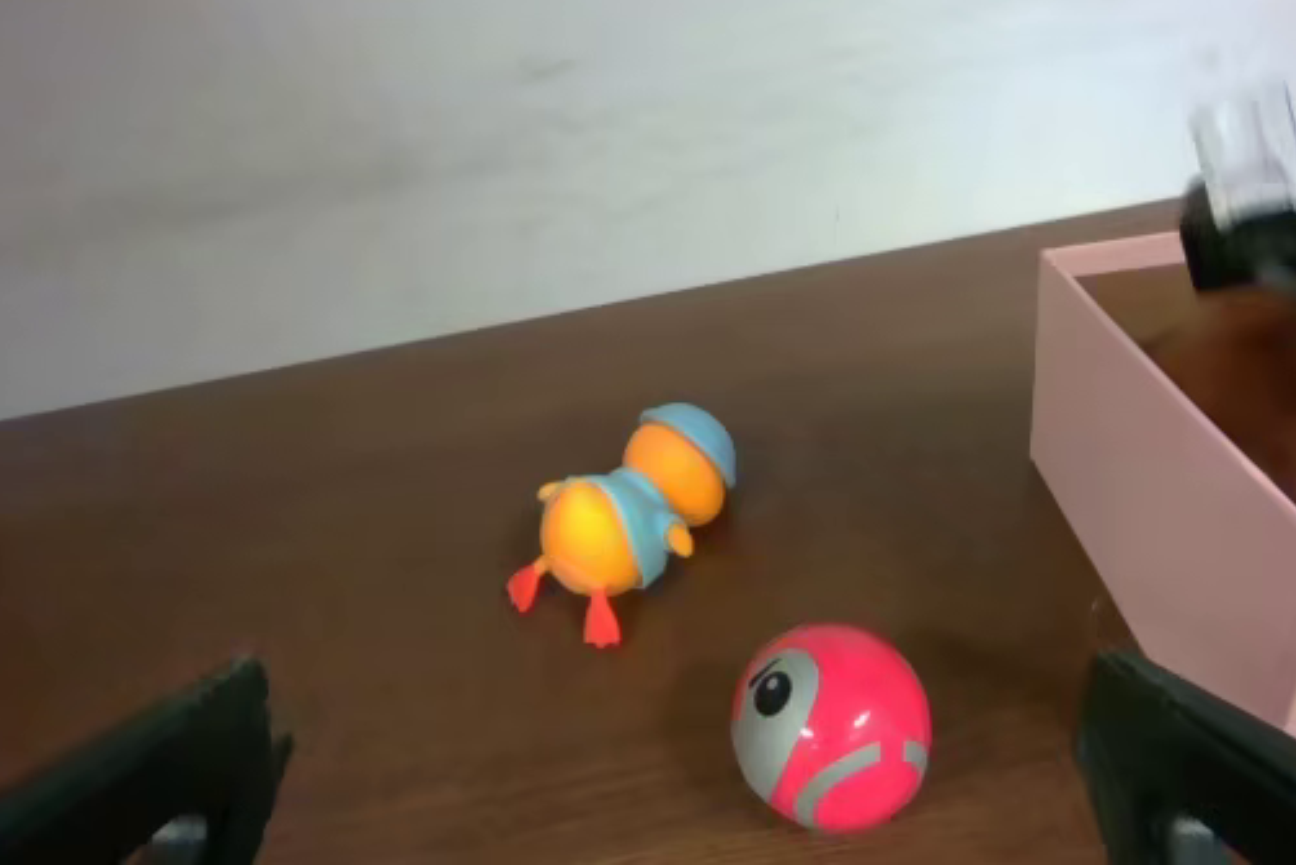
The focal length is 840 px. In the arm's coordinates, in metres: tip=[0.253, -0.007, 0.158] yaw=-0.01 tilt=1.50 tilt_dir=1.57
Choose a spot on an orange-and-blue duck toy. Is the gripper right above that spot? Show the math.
Orange-and-blue duck toy: at (618, 517)
Spot straight below the gripper: below the image
Gap right in the image ~ -0.049 m
Gap up in the image ~ 0.202 m
Image right, in the arm's axes = (cos(yaw), sin(yaw)) = (cos(-0.01), sin(-0.01)) = (1.000, -0.010)
Image up, in the arm's axes = (-sin(yaw), cos(yaw)) = (0.010, 1.000)
Move = gap right * image right + gap up * image up = -0.049 * (1.000, -0.010) + 0.202 * (0.010, 1.000) = (-0.047, 0.202) m
Target = tip + move = (0.253, -0.007) + (-0.047, 0.202) = (0.206, 0.195) m
Length of the move = sqrt((-0.047)**2 + 0.202**2) = 0.207 m
Lined up (within 0.02 m)? 0.207 >= 0.02, so no
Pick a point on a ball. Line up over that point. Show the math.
Ball: at (830, 719)
Spot straight below the gripper: below the image
Gap right in the image ~ 0.020 m
Gap up in the image ~ 0.086 m
Image right, in the arm's axes = (cos(yaw), sin(yaw)) = (cos(-0.01), sin(-0.01)) = (1.000, -0.010)
Image up, in the arm's axes = (-sin(yaw), cos(yaw)) = (0.010, 1.000)
Move = gap right * image right + gap up * image up = 0.020 * (1.000, -0.010) + 0.086 * (0.010, 1.000) = (0.021, 0.086) m
Target = tip + move = (0.253, -0.007) + (0.021, 0.086) = (0.274, 0.079) m
Length of the move = sqrt(0.021**2 + 0.086**2) = 0.089 m
Lined up already (within 0.02 m)? 0.089 >= 0.02, so no
